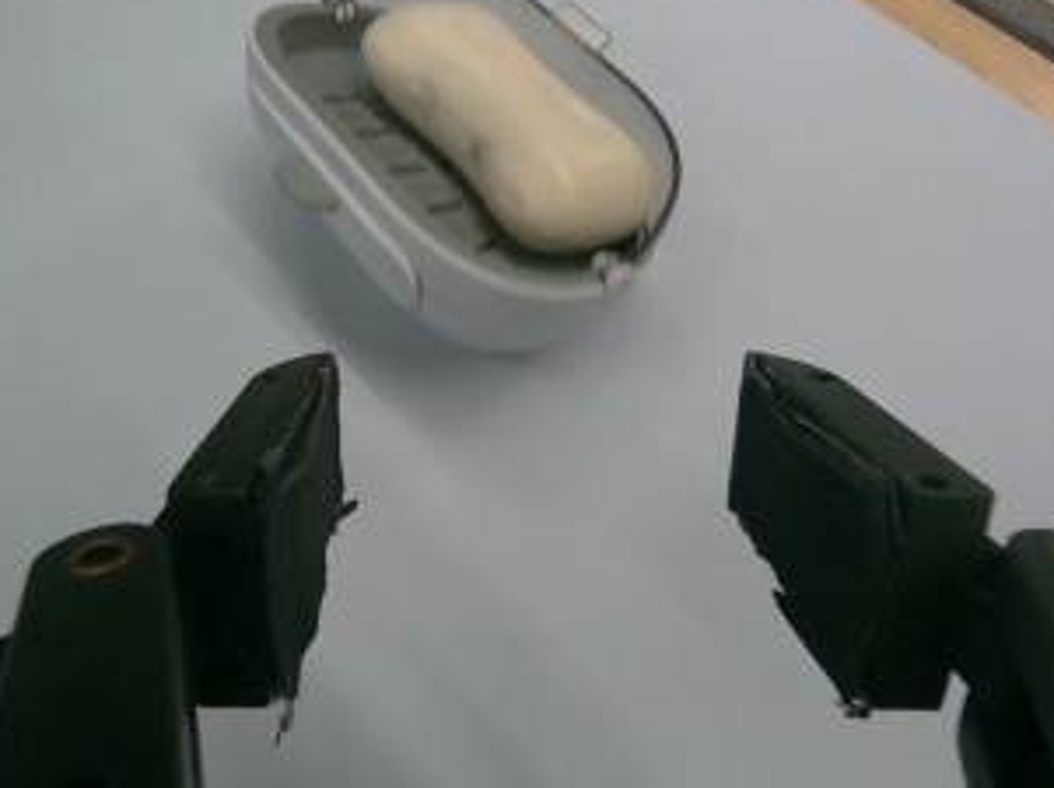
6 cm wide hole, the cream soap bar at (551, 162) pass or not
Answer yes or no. yes
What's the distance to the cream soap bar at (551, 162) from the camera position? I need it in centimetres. 18.9
